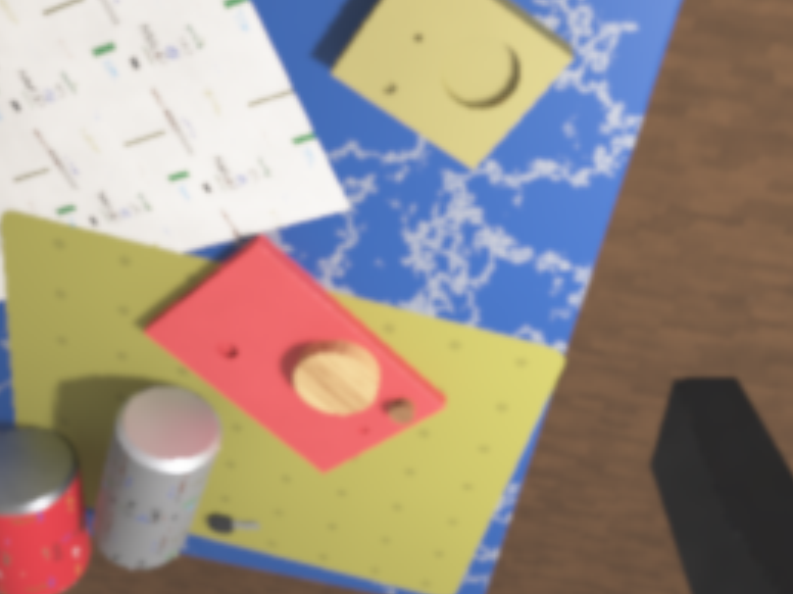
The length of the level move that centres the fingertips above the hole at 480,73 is 8.5 centimetres.
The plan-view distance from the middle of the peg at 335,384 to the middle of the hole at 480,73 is 21.3 centimetres.
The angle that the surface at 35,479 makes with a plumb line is 0 degrees.
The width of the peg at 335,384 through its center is 5.0 centimetres.
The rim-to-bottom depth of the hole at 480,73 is 0.6 centimetres.
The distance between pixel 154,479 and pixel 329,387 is 12.1 centimetres.
